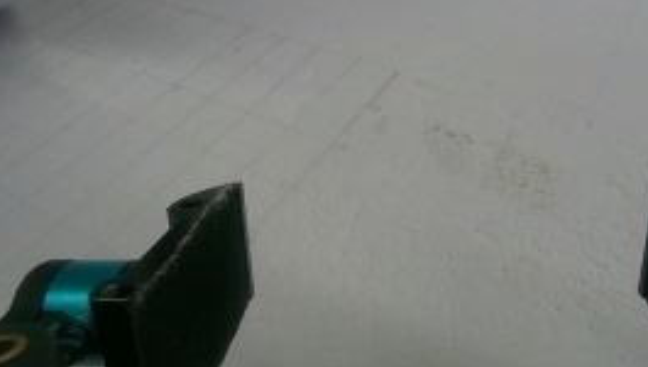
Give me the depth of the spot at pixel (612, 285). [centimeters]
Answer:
Around 13.7 cm.
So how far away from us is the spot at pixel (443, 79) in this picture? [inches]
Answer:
Around 8.2 in.
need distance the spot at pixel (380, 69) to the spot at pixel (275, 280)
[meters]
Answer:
Around 0.104 m.
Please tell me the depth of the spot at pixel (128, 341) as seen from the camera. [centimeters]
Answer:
Around 6.5 cm.
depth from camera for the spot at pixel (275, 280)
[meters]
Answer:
Around 0.155 m.
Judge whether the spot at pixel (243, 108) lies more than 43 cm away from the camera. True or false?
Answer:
False.
